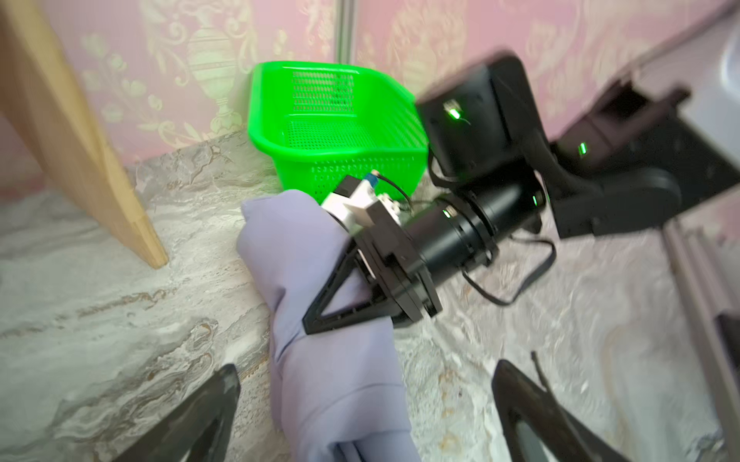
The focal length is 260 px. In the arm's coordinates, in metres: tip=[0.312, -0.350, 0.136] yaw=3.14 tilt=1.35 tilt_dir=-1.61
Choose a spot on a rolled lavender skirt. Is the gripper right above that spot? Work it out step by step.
Rolled lavender skirt: pixel (305, 240)
Spot straight below the gripper: (347, 444)
Offset right in the image ≈ -0.044 m
Offset up in the image ≈ 0.120 m
Image right, in the arm's axes = (cos(yaw), sin(yaw)) = (cos(3.14), sin(3.14)) = (-1.000, 0.002)
Image up, in the arm's axes = (-sin(yaw), cos(yaw)) = (-0.002, -1.000)
Move = offset right * image right + offset up * image up = -0.044 * (-1.000, 0.002) + 0.120 * (-0.002, -1.000) = (0.044, -0.120) m
New position = tip + move = (0.312, -0.350) + (0.044, -0.120) = (0.356, -0.470) m
Length of the move = sqrt(0.044^2 + (-0.120)^2) = 0.128 m
Lined up (within 0.02 m)? 0.128 >= 0.02, so no
